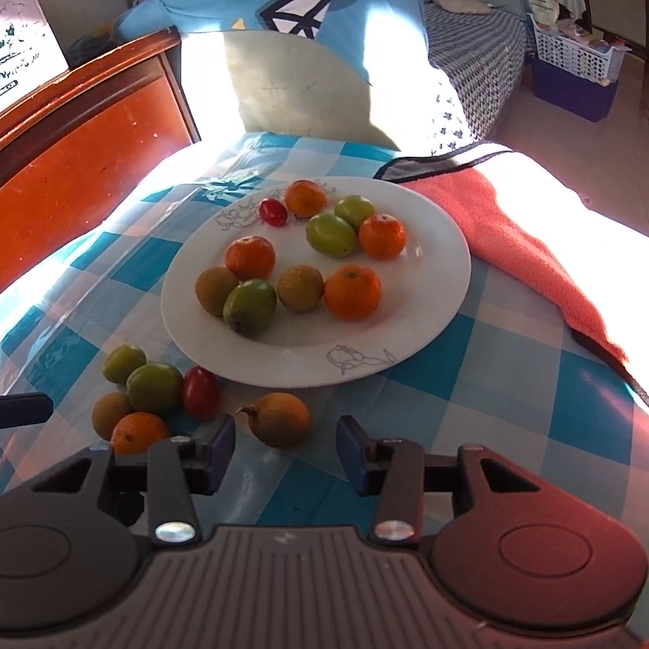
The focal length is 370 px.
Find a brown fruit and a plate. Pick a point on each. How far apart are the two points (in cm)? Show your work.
Brown fruit: at (279, 418), depth ≈ 16.1 cm
Plate: at (439, 319), depth ≈ 18.1 cm
Difference in the image plane ≈ 9.4 cm
Depth difference = 18.1 - 16.1 = 2.0 cm
Straight-line distance = sqrt(difference in the image plane^2 + depth difference^2) = sqrt(9.4^2 + 2.0^2) = 9.6 cm
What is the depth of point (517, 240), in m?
0.200
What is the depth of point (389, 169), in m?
0.305
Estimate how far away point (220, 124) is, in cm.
43.8
